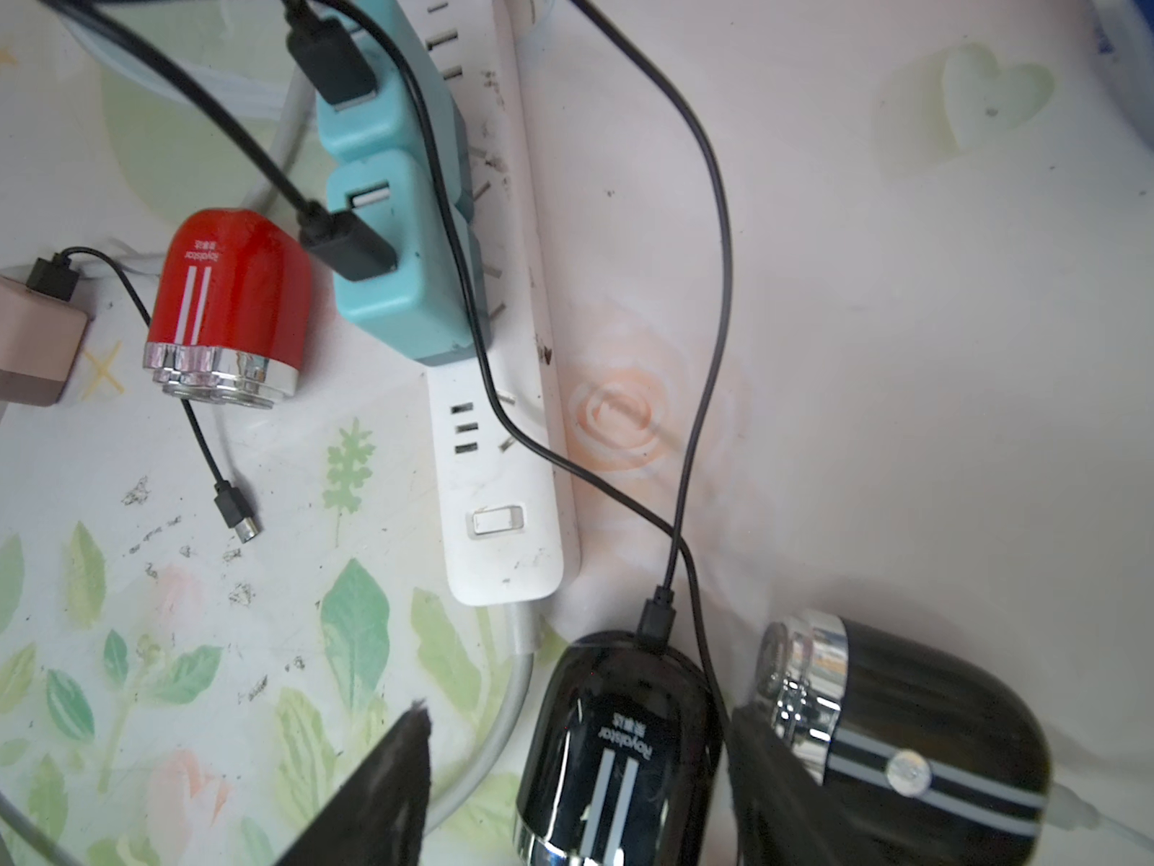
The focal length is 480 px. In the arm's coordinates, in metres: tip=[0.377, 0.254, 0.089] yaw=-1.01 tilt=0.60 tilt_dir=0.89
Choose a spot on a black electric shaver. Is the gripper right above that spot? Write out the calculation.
Black electric shaver: pixel (619, 758)
Spot straight below the gripper: (618, 651)
Error right in the picture ≈ 0.002 m
Error up in the picture ≈ -0.026 m
Picture right, in the arm's axes = (cos(yaw), sin(yaw)) = (cos(-1.01), sin(-1.01)) = (0.532, -0.847)
Picture up, in the arm's axes = (-sin(yaw), cos(yaw)) = (0.847, 0.532)
Move = error right × picture right + error up × picture up = 0.002 × (0.532, -0.847) + (-0.026) × (0.847, 0.532) = (-0.021, -0.016) m
New position = tip + move = (0.377, 0.254) + (-0.021, -0.016) = (0.356, 0.238) m
Length of the move = √((-0.021)² + (-0.016)²) = 0.026 m
Lined up (within 0.02 m)? 0.026 ≥ 0.02, so no
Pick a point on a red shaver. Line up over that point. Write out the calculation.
Red shaver: pixel (228, 299)
Spot straight below the gripper: (618, 651)
Error right in the picture ≈ -0.145 m
Error up in the picture ≈ 0.111 m
Picture right, in the arm's axes = (cos(yaw), sin(yaw)) = (cos(-1.01), sin(-1.01)) = (0.532, -0.847)
Picture up, in the arm's axes = (-sin(yaw), cos(yaw)) = (0.847, 0.532)
Move = error right × picture right + error up × picture up = -0.145 × (0.532, -0.847) + 0.111 × (0.847, 0.532) = (0.017, 0.182) m
New position = tip + move = (0.377, 0.254) + (0.017, 0.182) = (0.394, 0.436) m
Length of the move = √(0.017² + 0.182²) = 0.183 m
Lined up before moving (within 0.02 m)? 0.183 ≥ 0.02, so no
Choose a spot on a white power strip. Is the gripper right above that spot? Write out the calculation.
White power strip: pixel (499, 487)
Spot straight below the gripper: (618, 651)
Error right in the picture ≈ -0.039 m
Error up in the picture ≈ 0.046 m
Picture right, in the arm's axes = (cos(yaw), sin(yaw)) = (cos(-1.01), sin(-1.01)) = (0.532, -0.847)
Picture up, in the arm's axes = (-sin(yaw), cos(yaw)) = (0.847, 0.532)
Move = error right × picture right + error up × picture up = -0.039 × (0.532, -0.847) + 0.046 × (0.847, 0.532) = (0.018, 0.058) m
New position = tip + move = (0.377, 0.254) + (0.018, 0.058) = (0.395, 0.312) m
Length of the move = √(0.018² + 0.058²) = 0.061 m
Lined up (within 0.02 m)? 0.061 ≥ 0.02, so no
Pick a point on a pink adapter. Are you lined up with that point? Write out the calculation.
Pink adapter: pixel (9, 344)
Spot straight below the gripper: (618, 651)
Error right in the picture ≈ -0.273 m
Error up in the picture ≈ 0.107 m
Picture right, in the arm's axes = (cos(yaw), sin(yaw)) = (cos(-1.01), sin(-1.01)) = (0.532, -0.847)
Picture up, in the arm's axes = (-sin(yaw), cos(yaw)) = (0.847, 0.532)
Move = error right × picture right + error up × picture up = -0.273 × (0.532, -0.847) + 0.107 × (0.847, 0.532) = (-0.055, 0.288) m
New position = tip + move = (0.377, 0.254) + (-0.055, 0.288) = (0.322, 0.542) m
Length of the move = √((-0.055)² + 0.288²) = 0.293 m
Lined up (within 0.02 m)? 0.293 ≥ 0.02, so no
